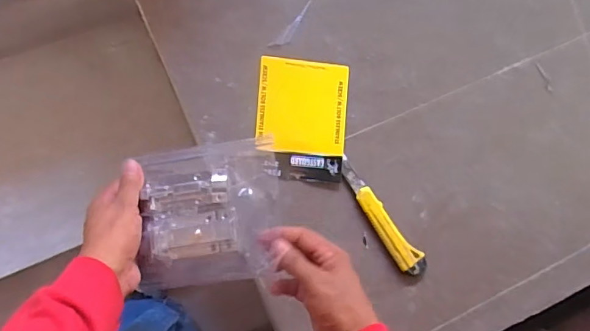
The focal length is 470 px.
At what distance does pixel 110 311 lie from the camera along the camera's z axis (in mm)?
396

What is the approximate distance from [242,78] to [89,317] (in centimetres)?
37.1

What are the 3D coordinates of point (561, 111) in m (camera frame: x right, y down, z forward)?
(0.434, -0.089, 0.774)

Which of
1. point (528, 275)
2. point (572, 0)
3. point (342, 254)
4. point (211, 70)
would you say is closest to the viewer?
point (342, 254)

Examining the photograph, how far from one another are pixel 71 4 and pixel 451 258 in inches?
26.80

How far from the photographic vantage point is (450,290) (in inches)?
27.21

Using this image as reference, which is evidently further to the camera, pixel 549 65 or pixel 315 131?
pixel 549 65

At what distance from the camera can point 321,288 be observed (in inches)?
16.89

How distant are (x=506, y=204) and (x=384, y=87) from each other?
0.260 meters

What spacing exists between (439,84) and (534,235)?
0.906 feet

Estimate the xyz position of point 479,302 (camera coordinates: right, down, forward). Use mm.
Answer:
(276, 204, 708)

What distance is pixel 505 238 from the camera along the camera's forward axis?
2.369 feet

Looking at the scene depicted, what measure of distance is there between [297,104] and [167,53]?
187mm

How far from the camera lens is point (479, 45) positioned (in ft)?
2.455

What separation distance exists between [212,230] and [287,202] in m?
0.184

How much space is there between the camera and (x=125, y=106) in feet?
2.522

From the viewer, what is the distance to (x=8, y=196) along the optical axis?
0.745 m

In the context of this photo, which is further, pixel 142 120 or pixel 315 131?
pixel 142 120

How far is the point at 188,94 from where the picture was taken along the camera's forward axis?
634mm

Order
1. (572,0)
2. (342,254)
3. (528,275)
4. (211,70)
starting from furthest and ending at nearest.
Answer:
1. (572,0)
2. (528,275)
3. (211,70)
4. (342,254)

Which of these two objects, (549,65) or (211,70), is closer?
(211,70)

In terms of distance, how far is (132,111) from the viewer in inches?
30.51

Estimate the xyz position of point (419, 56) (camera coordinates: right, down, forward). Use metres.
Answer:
(0.188, -0.164, 0.716)
